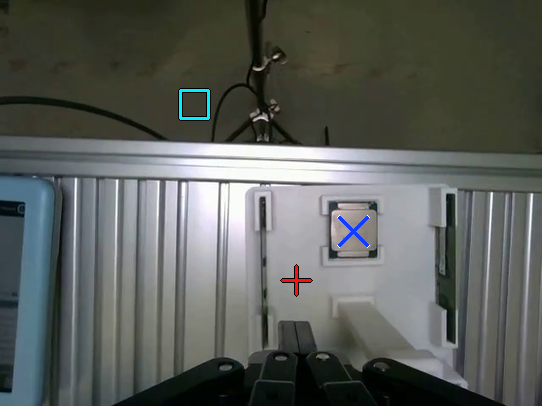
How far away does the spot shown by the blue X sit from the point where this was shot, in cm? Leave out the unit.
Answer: 30.3
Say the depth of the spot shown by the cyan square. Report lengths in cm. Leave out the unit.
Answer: 117.3
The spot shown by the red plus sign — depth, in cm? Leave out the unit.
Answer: 31.6
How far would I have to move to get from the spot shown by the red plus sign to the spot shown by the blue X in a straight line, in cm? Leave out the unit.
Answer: 7.1
